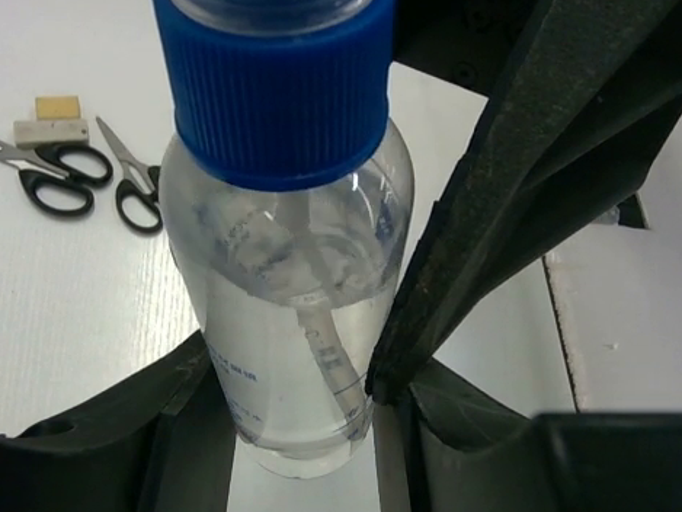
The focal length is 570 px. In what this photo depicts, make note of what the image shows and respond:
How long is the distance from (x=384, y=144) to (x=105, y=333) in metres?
0.376

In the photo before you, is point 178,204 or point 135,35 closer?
point 178,204

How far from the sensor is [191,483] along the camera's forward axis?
0.090 meters

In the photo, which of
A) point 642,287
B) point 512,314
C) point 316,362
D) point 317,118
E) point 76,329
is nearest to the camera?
point 317,118

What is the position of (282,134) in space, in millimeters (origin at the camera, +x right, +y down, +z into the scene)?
(-7, -14, 65)

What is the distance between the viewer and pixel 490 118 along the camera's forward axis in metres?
0.081

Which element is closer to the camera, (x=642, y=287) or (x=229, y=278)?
(x=229, y=278)

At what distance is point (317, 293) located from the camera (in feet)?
0.267

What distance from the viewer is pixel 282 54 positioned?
5.6 cm

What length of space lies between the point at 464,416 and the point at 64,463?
0.168 ft

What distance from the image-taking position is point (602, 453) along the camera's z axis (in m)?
0.033

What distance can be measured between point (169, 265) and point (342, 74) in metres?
0.398

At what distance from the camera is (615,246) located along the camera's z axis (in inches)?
22.02

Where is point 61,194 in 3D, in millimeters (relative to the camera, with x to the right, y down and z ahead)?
(-217, -48, 433)

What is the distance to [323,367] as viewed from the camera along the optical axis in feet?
0.315

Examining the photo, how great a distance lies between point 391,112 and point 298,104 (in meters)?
0.514

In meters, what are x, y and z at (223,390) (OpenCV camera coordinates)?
(-0.024, 0.027, 0.114)

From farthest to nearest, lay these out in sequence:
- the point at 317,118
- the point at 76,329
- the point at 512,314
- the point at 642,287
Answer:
1. the point at 642,287
2. the point at 512,314
3. the point at 76,329
4. the point at 317,118

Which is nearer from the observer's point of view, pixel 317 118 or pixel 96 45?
pixel 317 118

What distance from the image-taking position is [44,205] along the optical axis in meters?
0.422

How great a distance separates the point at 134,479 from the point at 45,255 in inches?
15.71

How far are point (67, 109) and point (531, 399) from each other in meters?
0.449

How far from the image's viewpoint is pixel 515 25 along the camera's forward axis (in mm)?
121
